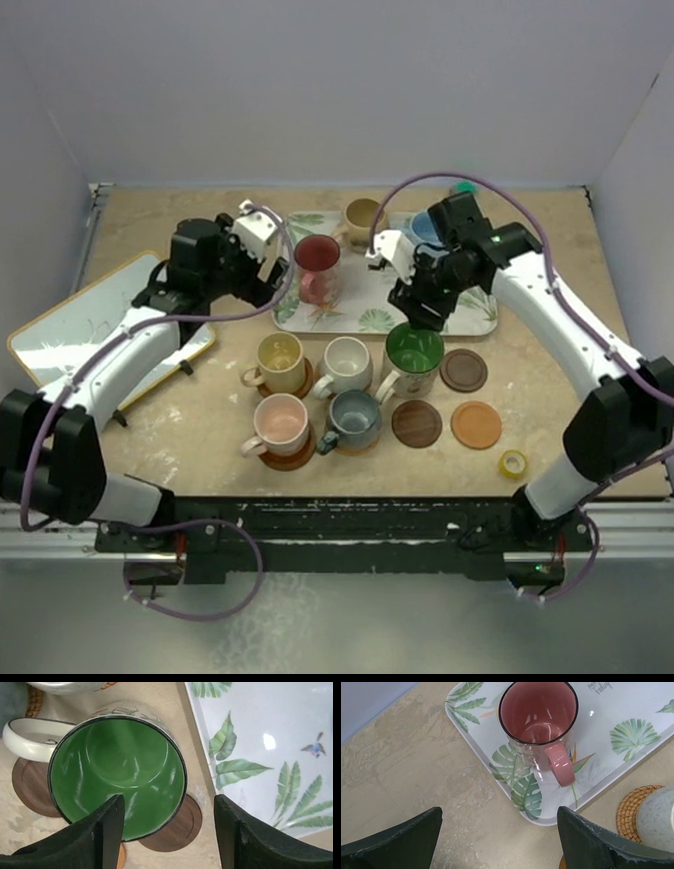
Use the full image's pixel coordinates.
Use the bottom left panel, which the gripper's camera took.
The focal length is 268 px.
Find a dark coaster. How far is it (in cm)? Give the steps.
Location: (179, 827)
Endpoints: (154, 851), (200, 808)
Span in pixels = sqrt((200 - 154)**2 + (851 - 808)**2) = 63 px
True span ~ 8.3 cm
Distance = focal length * true span / span in pixels = 268 * 8.3 / 63 = 35.3 cm
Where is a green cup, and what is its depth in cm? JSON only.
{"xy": [109, 770], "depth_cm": 29.8}
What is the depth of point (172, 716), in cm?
29.8
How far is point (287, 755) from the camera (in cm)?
31.9
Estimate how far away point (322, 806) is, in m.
0.350
